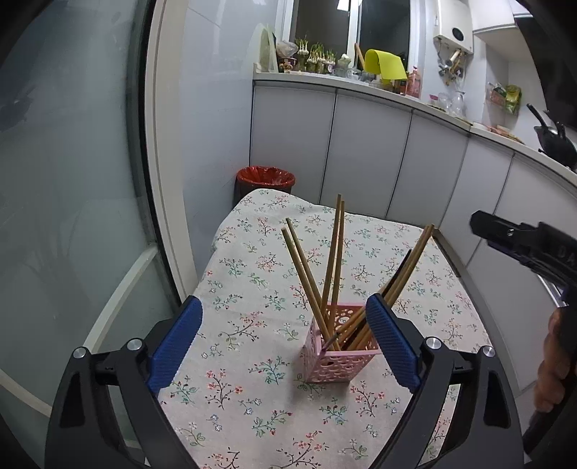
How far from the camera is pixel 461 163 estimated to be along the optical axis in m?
0.90

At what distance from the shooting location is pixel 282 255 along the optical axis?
47.0 centimetres

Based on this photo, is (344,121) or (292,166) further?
(292,166)

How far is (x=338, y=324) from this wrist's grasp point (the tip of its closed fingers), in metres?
0.18

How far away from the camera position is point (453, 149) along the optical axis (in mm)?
877

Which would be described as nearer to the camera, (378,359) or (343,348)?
(343,348)

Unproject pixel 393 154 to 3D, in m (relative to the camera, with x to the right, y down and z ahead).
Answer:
(0.549, -0.425, 0.969)

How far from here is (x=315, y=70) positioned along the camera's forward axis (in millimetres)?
1217

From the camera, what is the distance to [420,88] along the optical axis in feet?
3.69

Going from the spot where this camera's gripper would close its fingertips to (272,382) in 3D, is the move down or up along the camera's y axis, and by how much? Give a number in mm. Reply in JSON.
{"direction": "down", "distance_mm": 157}

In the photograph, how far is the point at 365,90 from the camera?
2.654 feet

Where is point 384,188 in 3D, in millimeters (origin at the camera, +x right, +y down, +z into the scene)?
(531, -264, 1081)

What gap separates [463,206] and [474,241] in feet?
0.71

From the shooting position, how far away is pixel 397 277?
21.7cm

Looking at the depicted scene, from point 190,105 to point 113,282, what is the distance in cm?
46.4

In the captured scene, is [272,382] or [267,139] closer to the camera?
[272,382]

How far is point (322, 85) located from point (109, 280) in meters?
1.06

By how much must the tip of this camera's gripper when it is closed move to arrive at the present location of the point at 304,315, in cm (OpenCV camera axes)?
(3.3, 9.3, 22.4)

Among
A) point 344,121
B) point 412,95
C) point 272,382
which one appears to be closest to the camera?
point 272,382

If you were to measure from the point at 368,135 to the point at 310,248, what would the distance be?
2.512 feet

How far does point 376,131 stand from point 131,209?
1062mm

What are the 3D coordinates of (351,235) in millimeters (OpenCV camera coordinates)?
(173, -9, 560)

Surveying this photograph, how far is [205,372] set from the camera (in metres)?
0.25

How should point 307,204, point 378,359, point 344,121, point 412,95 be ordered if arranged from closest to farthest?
1. point 378,359
2. point 307,204
3. point 344,121
4. point 412,95

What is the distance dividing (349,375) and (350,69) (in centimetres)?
173.1

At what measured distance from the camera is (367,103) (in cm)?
85.5

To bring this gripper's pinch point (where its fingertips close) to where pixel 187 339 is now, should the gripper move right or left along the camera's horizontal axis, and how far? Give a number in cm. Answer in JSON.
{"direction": "left", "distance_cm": 4.5}
